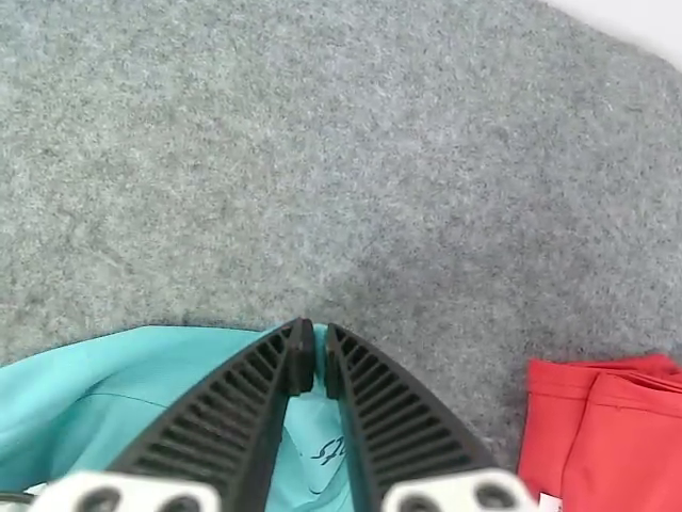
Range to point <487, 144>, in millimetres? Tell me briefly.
The camera is separated from point <487, 144> by 295 millimetres.

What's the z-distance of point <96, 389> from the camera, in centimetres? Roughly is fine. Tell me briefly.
Along the camera's viewing axis, point <96, 389> is 23 centimetres out.

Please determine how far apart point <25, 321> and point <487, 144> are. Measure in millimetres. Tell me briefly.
The distance separating point <25, 321> and point <487, 144> is roughly 279 millimetres.

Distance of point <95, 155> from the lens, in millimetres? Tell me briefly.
From the lens, point <95, 155> is about 266 millimetres away.

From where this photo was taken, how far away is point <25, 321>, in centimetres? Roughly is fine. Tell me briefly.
Measured from the camera, point <25, 321> is 25 centimetres away.

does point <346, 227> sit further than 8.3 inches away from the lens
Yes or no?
Yes

